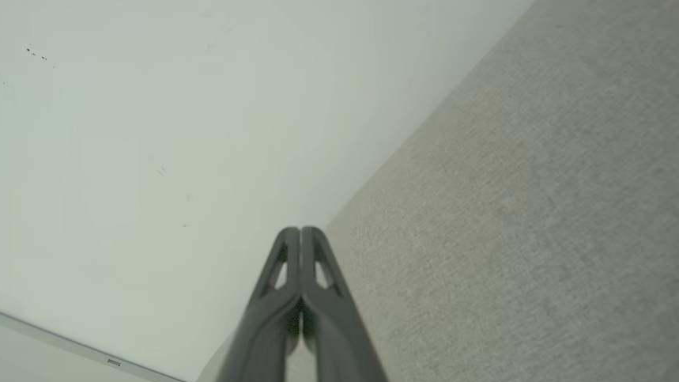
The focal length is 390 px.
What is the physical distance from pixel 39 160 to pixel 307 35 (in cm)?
57.1

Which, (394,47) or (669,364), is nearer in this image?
(669,364)

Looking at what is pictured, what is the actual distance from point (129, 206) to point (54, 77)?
268 mm

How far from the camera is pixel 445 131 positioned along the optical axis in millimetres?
375

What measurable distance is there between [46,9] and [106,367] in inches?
37.18

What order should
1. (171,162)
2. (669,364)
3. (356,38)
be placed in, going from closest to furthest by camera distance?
(669,364), (356,38), (171,162)

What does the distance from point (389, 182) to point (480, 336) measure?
0.724 feet

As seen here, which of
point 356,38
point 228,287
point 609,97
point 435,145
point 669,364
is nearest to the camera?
point 669,364

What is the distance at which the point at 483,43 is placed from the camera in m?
0.59

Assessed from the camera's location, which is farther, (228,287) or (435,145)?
(228,287)

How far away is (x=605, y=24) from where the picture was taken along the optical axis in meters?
0.27

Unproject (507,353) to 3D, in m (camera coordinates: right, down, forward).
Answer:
(0.086, 0.084, 0.201)

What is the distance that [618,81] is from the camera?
0.774ft

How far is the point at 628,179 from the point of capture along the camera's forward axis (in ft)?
0.66

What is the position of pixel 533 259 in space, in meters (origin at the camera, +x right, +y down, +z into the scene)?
(0.105, 0.037, 0.218)

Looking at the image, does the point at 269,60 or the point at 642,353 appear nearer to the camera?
the point at 642,353

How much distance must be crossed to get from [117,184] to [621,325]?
0.79 metres

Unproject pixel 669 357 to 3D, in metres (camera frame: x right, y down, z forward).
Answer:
(0.125, 0.063, 0.149)

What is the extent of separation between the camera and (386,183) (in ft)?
1.39

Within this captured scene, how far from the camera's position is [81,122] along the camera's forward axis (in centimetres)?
65.5

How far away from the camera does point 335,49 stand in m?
0.60

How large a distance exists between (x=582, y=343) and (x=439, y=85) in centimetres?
51.0

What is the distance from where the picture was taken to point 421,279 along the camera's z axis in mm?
286
